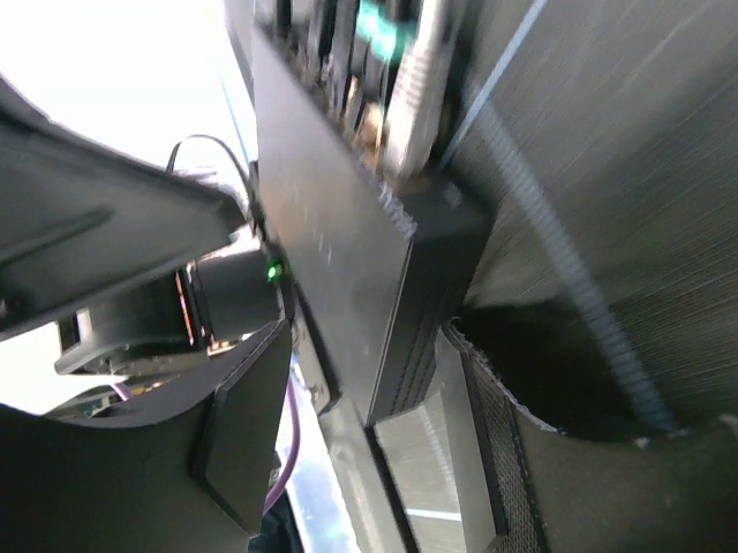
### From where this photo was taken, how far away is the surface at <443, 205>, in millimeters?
121 mm

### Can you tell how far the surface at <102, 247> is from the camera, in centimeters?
14.2 cm

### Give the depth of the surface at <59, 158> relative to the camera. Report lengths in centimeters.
13.2 cm

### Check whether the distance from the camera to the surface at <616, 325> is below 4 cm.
no

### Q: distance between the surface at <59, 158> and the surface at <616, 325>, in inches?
6.1 in

